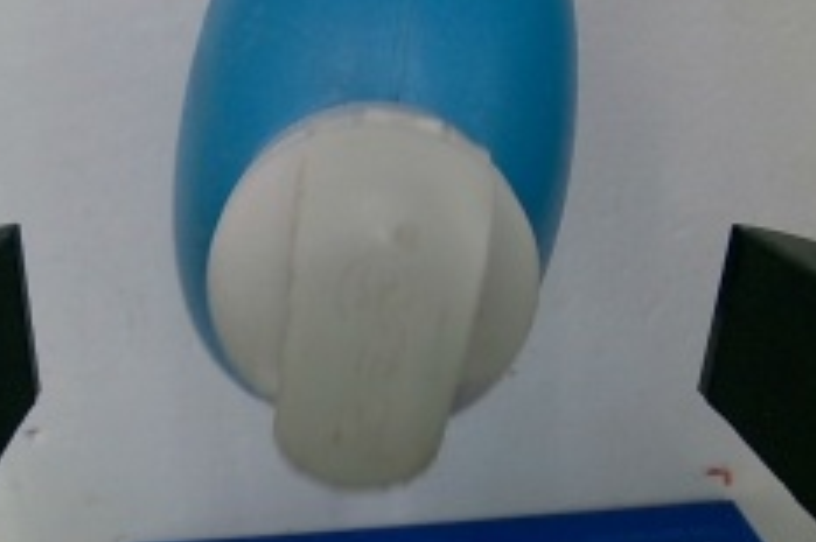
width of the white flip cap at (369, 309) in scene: 3.1 cm
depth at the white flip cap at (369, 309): 6.7 cm
